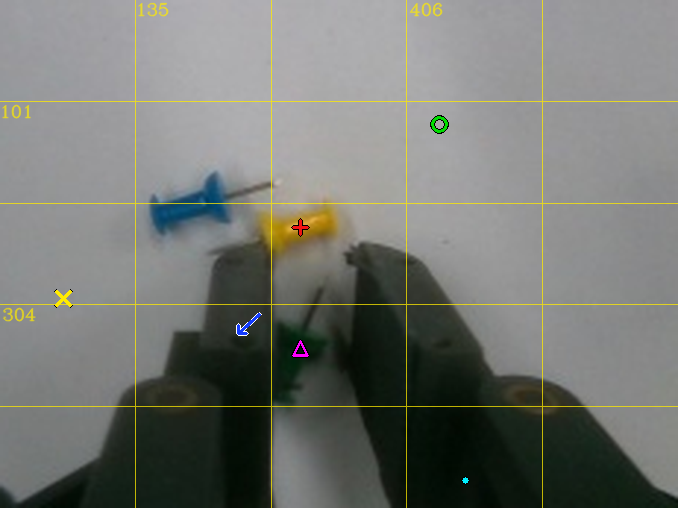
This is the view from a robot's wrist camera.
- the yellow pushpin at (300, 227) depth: 11 centimetres
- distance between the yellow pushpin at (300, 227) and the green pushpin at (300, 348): 2 centimetres
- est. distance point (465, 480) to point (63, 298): 8 centimetres
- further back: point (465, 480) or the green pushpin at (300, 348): The green pushpin at (300, 348)
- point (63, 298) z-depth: 11 centimetres
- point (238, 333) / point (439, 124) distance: 6 centimetres
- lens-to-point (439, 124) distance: 12 centimetres
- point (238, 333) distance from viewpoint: 7 centimetres
